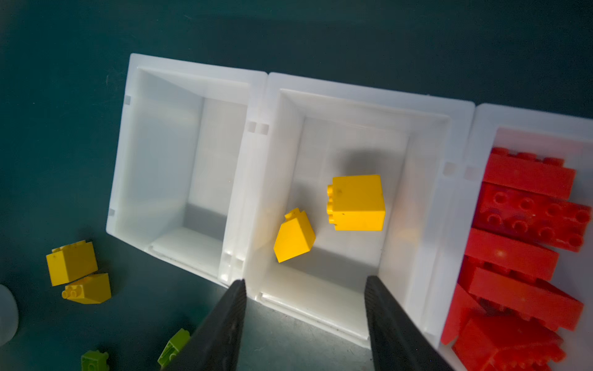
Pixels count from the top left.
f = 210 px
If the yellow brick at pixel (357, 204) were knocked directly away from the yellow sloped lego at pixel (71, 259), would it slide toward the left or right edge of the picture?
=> Right.
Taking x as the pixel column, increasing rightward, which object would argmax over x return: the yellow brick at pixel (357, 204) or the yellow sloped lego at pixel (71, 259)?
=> The yellow brick.
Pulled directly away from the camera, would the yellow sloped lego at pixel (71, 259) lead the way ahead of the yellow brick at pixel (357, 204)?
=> Yes.
